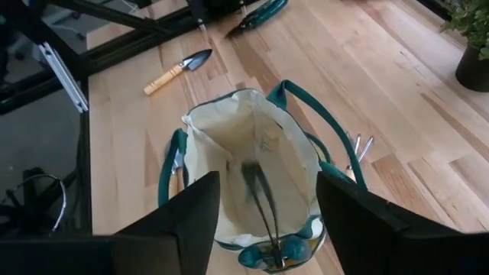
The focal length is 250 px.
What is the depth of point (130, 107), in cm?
52.9
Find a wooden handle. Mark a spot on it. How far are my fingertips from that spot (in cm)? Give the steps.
Where the fingertips would meet: pixel (272, 179), depth ≈ 10.9 cm
Wooden handle: pixel (176, 71), depth ≈ 53.9 cm
Forward = object depth - fingertip depth = 53.9 - 10.9 = 43.0 cm
Right of the fingertips ≈ -16.9 cm
Down from the fingertips ≈ -16.3 cm
Total distance = √(forward² + right² + down²) = √(43.0² + (-16.9)² + (-16.3)²) = 49.0 cm
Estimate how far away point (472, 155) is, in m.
0.34
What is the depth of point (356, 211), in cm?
7.3
